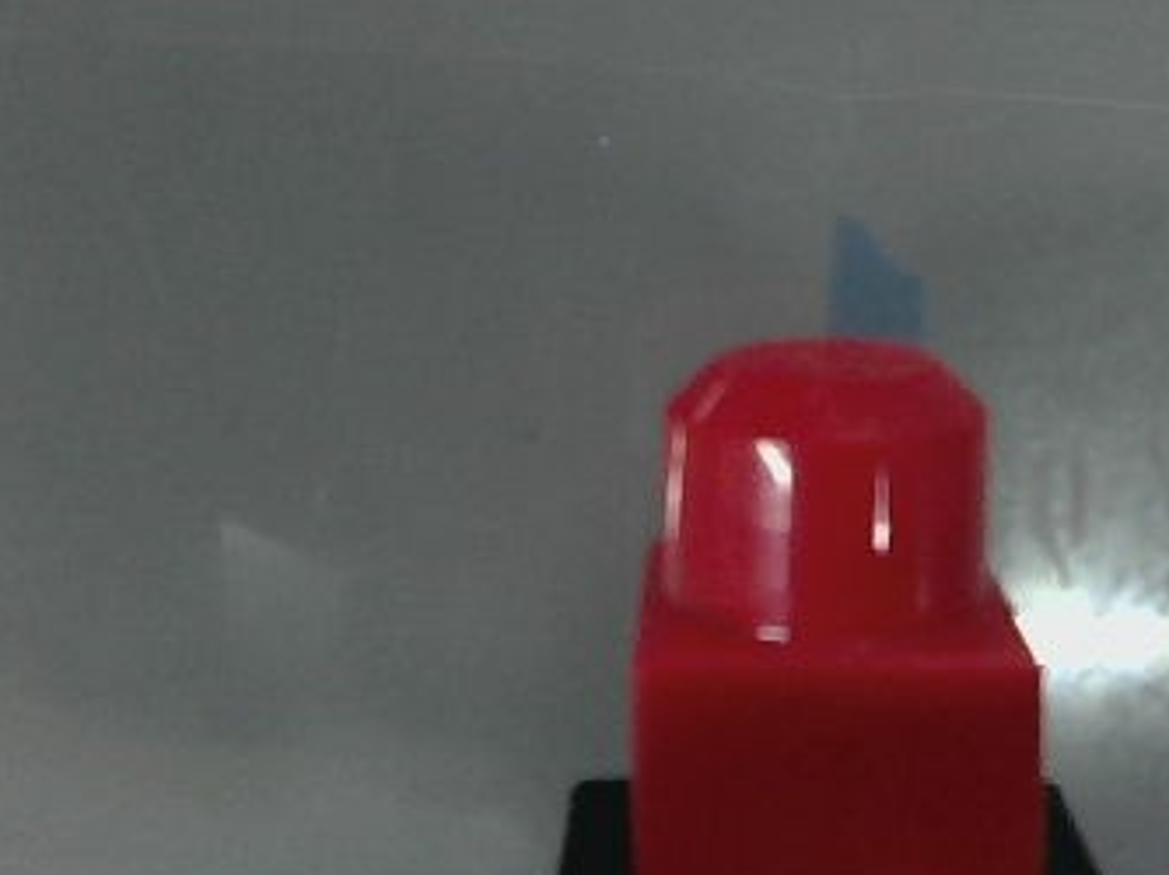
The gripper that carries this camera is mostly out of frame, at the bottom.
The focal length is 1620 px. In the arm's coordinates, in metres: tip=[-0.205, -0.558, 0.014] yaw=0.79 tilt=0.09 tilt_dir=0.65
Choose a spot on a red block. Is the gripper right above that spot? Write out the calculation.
Red block: at (834, 736)
Spot straight below the gripper: (830, 864)
Offset right in the image ≈ -0.006 m
Offset up in the image ≈ 0.025 m
Image right, in the arm's axes = (cos(yaw), sin(yaw)) = (cos(0.79), sin(0.79)) = (0.704, 0.710)
Image up, in the arm's axes = (-sin(yaw), cos(yaw)) = (-0.710, 0.704)
Move = offset right · image right + offset up · image up = -0.006 · (0.704, 0.710) + 0.025 · (-0.710, 0.704) = (-0.022, 0.013) m
Target = tip + move = (-0.205, -0.558) + (-0.022, 0.013) = (-0.227, -0.545) m
Length of the move = √((-0.022)² + 0.013²) = 0.026 m
Lined up (within 0.02 m)? 0.026 ≥ 0.02, so no
